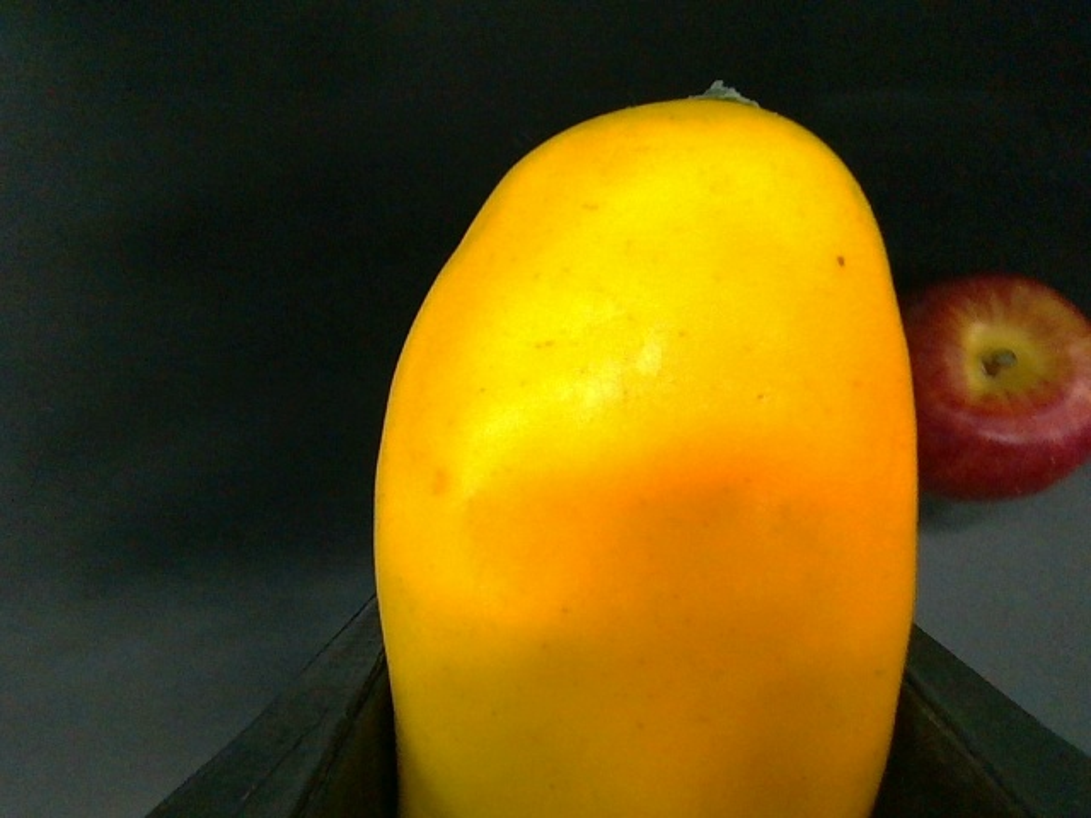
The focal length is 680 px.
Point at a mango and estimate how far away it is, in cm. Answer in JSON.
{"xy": [650, 443], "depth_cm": 5.9}
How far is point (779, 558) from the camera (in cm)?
6.1
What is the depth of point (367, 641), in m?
0.080
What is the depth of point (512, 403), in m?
0.061
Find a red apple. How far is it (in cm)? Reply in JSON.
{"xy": [998, 384], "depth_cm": 18.9}
